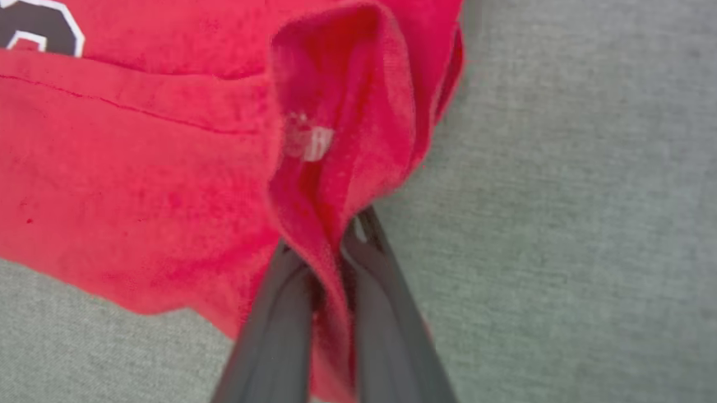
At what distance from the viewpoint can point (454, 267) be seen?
118 mm

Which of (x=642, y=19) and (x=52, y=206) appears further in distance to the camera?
(x=52, y=206)

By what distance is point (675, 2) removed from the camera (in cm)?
10.9

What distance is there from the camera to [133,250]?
5.04 inches

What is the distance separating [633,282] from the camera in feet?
0.37

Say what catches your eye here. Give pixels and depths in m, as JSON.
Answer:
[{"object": "garment", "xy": [51, 146], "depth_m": 0.129}]

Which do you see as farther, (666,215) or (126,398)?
(126,398)

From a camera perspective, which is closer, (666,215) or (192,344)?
(666,215)

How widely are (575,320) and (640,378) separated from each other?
0.02m

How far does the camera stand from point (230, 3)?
122 mm

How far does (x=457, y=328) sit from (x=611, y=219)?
0.05 meters

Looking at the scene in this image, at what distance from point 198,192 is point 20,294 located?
0.09 meters

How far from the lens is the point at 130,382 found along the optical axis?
0.14m

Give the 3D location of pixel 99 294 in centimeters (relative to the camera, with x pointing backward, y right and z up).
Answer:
(-13.7, -9.1, -3.3)

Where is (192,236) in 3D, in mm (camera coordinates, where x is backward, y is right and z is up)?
(-123, -52, -11)

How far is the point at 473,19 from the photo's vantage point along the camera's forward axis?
114 millimetres

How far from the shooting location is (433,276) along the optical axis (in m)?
0.12
